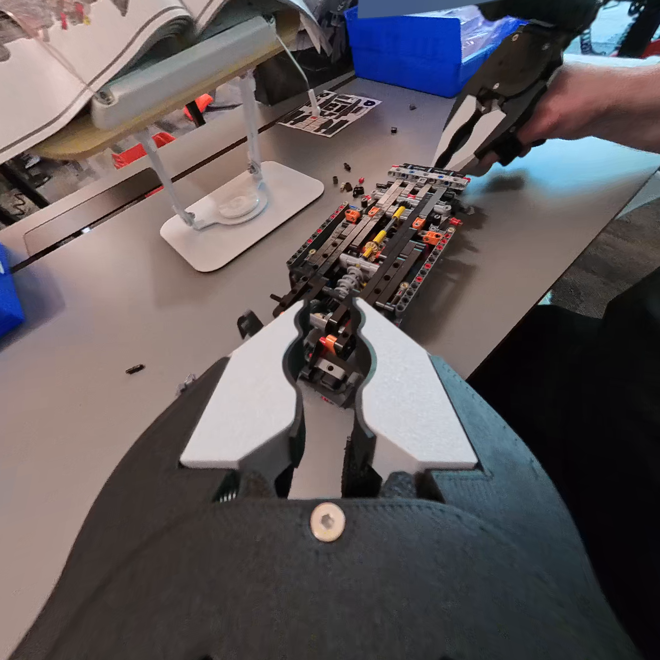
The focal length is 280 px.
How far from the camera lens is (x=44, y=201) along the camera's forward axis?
5.019 feet

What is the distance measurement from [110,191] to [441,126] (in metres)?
0.615

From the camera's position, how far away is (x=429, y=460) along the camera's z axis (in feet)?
0.206

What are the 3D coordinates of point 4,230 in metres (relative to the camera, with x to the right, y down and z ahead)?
(-0.613, -0.187, 0.521)

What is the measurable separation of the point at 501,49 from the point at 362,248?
10.08 inches

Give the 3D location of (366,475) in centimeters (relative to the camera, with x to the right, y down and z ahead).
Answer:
(2.7, 10.8, 20.5)

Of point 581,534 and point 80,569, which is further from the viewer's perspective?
point 581,534

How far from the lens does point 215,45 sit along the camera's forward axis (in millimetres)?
259

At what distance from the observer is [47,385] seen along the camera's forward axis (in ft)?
1.000

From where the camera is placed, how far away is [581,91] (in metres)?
0.271

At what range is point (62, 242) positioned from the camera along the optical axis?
47.0 centimetres

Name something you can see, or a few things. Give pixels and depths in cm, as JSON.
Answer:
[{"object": "blue bin", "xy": [410, 53], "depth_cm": 49.9}, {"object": "sticker sheet", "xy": [328, 114], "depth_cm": 55.4}]

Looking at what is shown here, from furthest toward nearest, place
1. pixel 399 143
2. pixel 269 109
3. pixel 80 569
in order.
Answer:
pixel 269 109 → pixel 399 143 → pixel 80 569

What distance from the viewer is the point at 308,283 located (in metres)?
0.249

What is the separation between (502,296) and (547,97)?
20.9 centimetres

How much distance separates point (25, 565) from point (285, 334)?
305 mm

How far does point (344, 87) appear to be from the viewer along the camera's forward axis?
610 millimetres

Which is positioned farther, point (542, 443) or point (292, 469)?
point (542, 443)
